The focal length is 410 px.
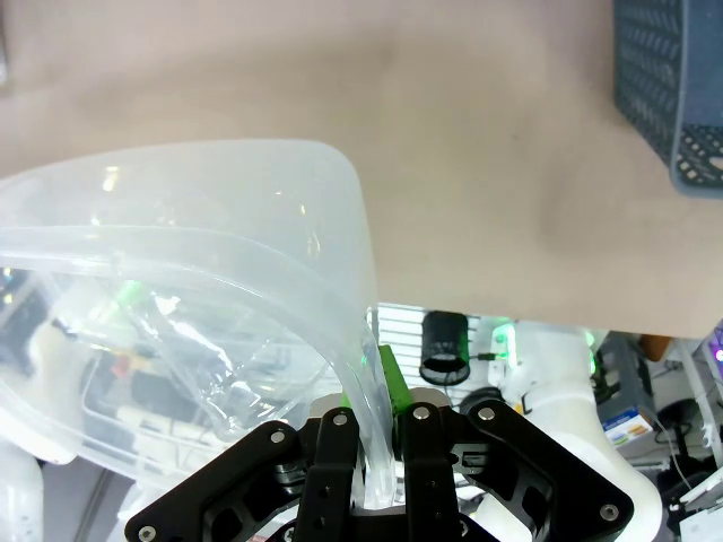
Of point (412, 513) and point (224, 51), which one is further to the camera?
point (224, 51)

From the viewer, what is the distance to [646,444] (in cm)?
211.5

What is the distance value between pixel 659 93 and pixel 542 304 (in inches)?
11.15

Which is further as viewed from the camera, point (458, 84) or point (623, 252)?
point (623, 252)

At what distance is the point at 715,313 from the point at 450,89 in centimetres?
45.9

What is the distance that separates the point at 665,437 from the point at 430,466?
2.956m

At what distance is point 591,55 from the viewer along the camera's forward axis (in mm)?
258

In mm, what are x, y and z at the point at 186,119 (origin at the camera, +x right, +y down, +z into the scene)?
(-168, -155, 348)

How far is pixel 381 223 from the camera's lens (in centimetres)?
39.9

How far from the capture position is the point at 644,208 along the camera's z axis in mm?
335

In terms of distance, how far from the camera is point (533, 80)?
284mm

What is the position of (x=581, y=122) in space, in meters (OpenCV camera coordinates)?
(0.187, -0.135, 0.298)

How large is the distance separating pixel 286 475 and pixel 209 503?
0.081 ft

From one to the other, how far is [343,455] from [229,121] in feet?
1.103

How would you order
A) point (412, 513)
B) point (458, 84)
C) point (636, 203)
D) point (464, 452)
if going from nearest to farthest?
1. point (412, 513)
2. point (464, 452)
3. point (458, 84)
4. point (636, 203)

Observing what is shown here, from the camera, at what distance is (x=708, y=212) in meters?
0.318

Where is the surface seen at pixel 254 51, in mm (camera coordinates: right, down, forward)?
(-91, -193, 301)

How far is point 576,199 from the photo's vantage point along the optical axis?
34.6cm

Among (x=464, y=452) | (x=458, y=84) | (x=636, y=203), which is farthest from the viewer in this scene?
(x=636, y=203)

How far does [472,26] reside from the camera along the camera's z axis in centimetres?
26.5

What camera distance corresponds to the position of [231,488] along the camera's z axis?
0.086 m

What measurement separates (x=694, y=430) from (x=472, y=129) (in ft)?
9.147

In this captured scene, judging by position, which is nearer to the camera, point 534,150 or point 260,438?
point 260,438
